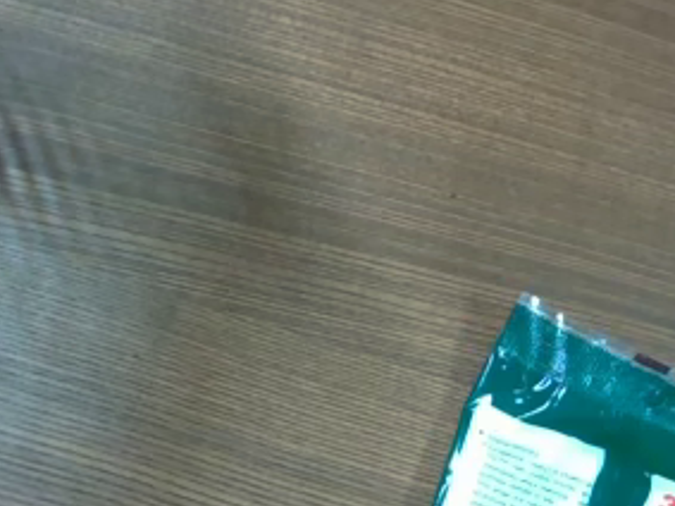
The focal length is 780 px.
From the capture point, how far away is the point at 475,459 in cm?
28.5

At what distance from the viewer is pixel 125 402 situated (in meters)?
0.289

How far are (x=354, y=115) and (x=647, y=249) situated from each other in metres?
0.140

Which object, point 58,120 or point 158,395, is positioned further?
point 58,120

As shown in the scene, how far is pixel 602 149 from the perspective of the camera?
0.340 m

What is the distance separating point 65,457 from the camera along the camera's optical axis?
28.1 centimetres

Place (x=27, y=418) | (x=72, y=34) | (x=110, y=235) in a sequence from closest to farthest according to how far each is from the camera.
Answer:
(x=27, y=418)
(x=110, y=235)
(x=72, y=34)

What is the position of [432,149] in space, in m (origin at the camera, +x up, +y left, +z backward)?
(0.045, -0.041, -0.331)

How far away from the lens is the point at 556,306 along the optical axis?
0.318 meters

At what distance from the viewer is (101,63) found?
326 mm

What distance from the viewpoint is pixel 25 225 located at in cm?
30.3

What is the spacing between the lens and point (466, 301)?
31.4 cm

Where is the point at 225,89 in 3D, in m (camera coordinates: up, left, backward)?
(0.069, 0.047, -0.329)

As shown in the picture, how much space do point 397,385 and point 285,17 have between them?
166 mm

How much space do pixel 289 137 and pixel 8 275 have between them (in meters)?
0.121

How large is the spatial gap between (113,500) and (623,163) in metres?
0.251

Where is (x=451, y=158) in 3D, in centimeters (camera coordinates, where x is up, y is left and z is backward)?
(4.0, -5.0, -33.1)

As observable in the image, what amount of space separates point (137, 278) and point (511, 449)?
0.513 ft

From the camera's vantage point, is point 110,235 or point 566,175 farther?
point 566,175

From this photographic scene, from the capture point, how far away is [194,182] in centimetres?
31.6

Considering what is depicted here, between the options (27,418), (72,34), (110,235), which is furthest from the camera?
(72,34)

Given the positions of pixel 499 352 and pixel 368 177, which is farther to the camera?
pixel 368 177
